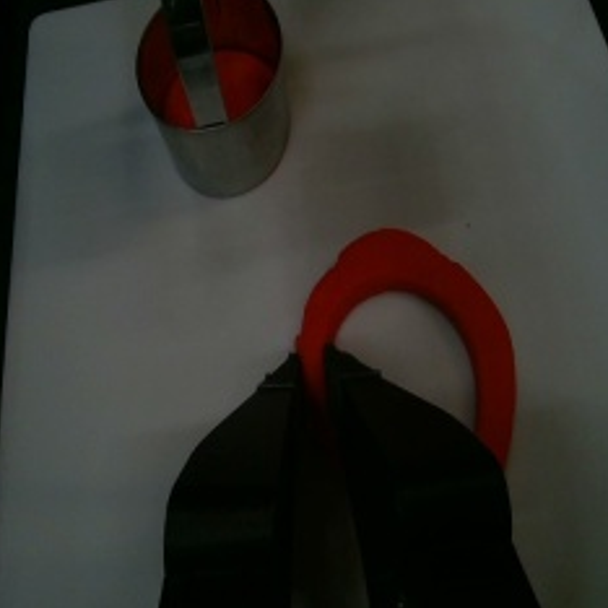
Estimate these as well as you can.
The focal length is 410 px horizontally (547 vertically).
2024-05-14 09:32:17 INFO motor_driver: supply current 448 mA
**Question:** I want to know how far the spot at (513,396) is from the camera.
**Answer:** 13.9 cm

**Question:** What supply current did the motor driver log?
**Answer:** 448 mA

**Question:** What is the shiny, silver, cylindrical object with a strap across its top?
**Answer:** It looks like a round metal cutter with a handle.

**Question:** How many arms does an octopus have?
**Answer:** An octopus has eight arms.

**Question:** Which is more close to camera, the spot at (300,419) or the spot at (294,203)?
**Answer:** the spot at (300,419)

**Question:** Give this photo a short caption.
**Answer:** Gripper pinching a ring on a board

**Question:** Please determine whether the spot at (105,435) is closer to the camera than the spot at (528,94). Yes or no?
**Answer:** yes

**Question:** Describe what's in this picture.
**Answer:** A black gripper holds part of a soft-looking red ring over a pale board, with a round metal cutter that has a handle standing nearby.

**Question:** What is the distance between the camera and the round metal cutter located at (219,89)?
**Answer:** 13.0 cm

